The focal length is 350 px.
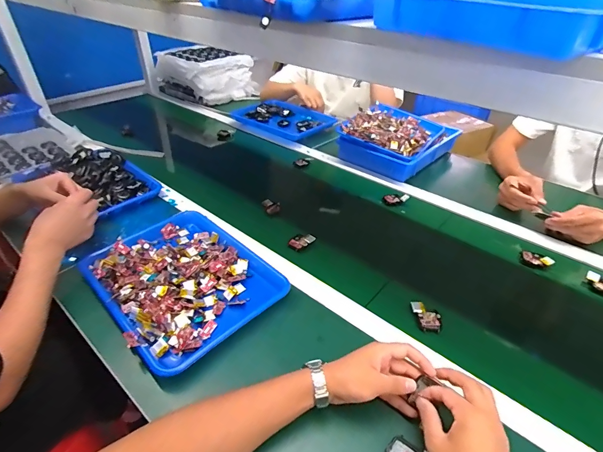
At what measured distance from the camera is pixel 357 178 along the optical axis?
3.413ft

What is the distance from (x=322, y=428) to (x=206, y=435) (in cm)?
14.2

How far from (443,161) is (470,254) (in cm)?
41.6

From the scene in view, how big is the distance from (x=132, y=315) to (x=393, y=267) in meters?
1.061

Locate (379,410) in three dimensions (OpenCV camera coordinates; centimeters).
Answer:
(10.2, 24.0, 45.4)

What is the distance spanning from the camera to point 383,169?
2.984ft

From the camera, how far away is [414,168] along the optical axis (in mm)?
897

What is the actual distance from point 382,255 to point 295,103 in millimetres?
690

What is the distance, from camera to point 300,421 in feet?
1.446

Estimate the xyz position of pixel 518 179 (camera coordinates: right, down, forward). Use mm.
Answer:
(495, -105, 798)

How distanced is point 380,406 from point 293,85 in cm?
111.5

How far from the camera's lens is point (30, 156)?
3.293ft

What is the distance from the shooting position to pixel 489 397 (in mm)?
394

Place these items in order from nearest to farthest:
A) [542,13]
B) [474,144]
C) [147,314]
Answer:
[542,13]
[147,314]
[474,144]

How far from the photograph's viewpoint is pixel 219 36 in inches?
21.09

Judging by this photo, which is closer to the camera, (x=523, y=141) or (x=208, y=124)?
(x=523, y=141)

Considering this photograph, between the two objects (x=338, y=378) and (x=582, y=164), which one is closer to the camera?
(x=338, y=378)

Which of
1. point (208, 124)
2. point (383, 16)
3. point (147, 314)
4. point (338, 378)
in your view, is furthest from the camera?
point (208, 124)

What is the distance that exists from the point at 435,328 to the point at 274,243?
0.332 meters

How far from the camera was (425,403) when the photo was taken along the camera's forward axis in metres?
0.413

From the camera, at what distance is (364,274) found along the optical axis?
2.555 ft

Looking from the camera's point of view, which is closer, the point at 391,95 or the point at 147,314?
the point at 147,314

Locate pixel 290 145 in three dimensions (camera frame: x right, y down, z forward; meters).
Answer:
(-0.036, -0.252, 1.098)
